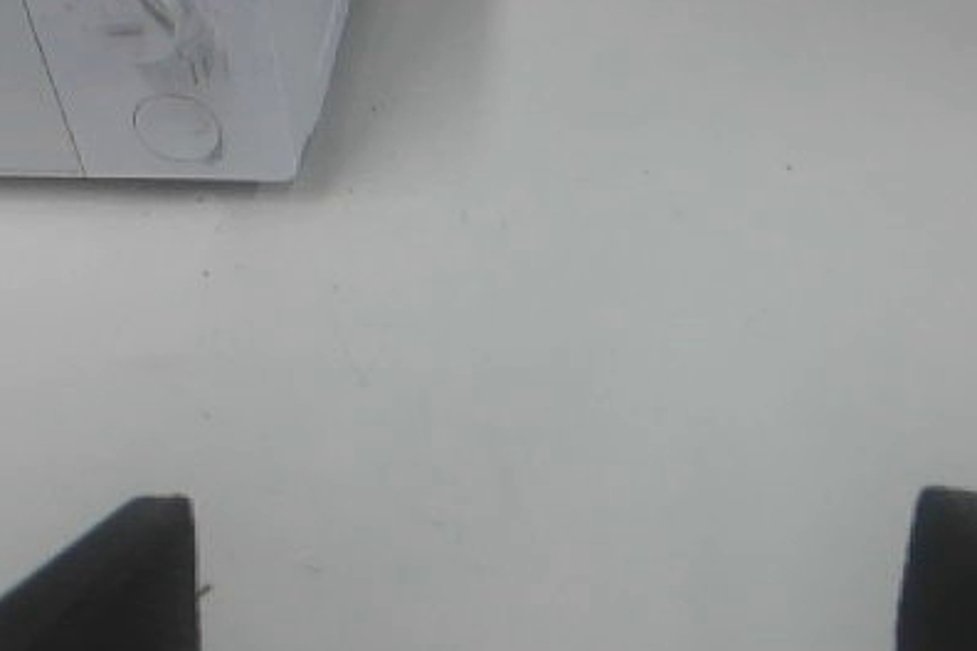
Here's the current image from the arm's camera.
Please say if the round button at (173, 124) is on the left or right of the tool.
Left
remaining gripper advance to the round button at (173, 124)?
16.0 inches
